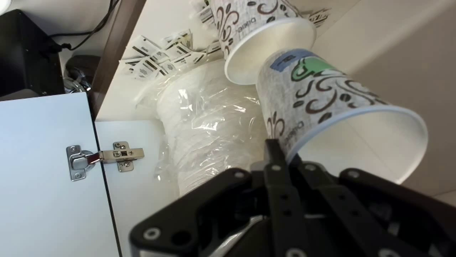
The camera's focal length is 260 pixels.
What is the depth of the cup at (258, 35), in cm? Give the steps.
True size ≈ 7.9 cm
Opposite edges: (220, 44), (313, 23)
Size in the image = √((313 - 220)² + (44 - 23)²) = 95 px
Distance from the camera = focal length · true size / size in the image = 260 · 7.9 / 95 = 21.6 cm
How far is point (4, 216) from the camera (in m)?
0.34
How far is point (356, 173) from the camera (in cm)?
12.0
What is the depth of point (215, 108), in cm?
35.0
